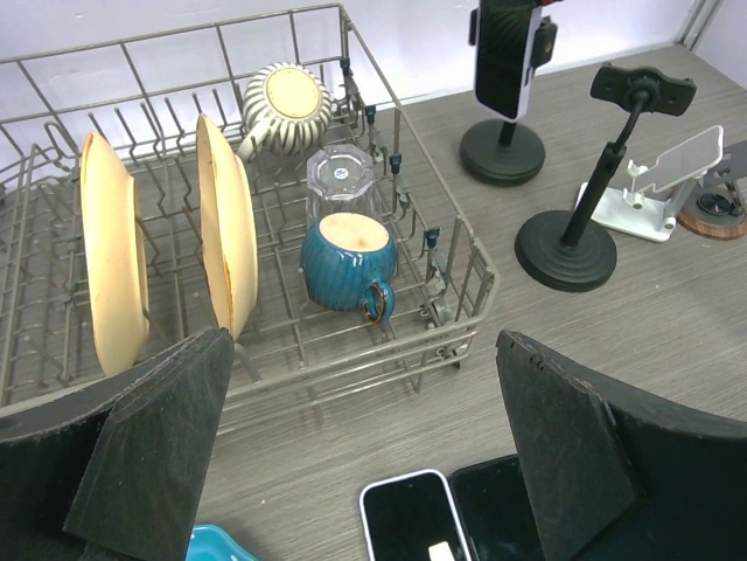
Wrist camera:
To grab the black clamp stand at (566, 251), do I steer left or right?
a: left
b: right
-> b: right
To grab the phone at (409, 511), do I steer left or right?
a: right
b: left
-> a: right
Question for the scene: gripper goes 50 centimeters ahead in its facing direction — is the black clamp stand at (566, 251) still beyond it?
a: Yes
b: No
-> b: No
